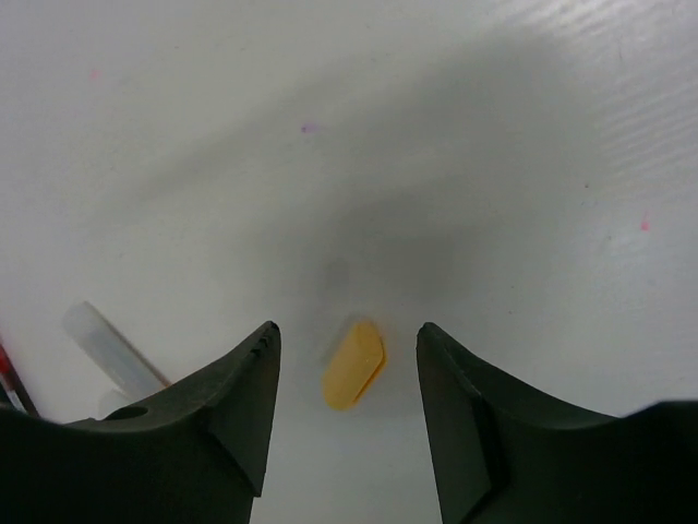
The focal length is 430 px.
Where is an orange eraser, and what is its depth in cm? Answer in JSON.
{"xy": [360, 359], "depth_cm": 19.7}
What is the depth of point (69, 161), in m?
0.222
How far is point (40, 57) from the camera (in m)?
0.202
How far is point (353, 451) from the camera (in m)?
0.238
